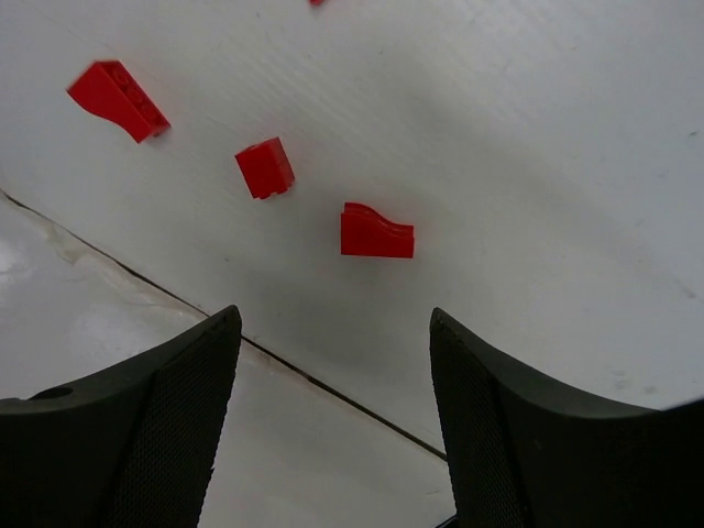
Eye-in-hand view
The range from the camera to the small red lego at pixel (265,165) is 176 mm.
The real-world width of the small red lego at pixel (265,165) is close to 19 mm.
